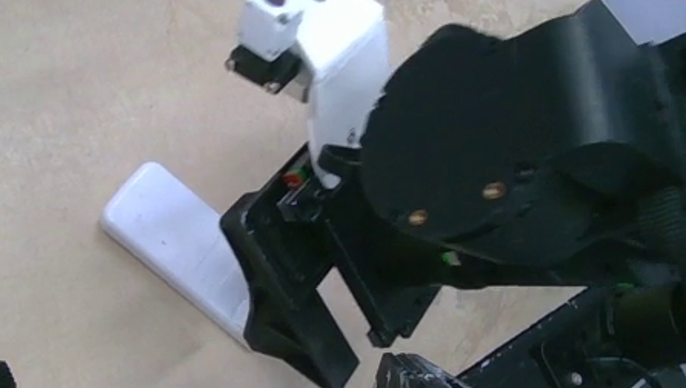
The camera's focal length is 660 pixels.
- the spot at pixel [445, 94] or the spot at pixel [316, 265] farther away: spot at pixel [316, 265]
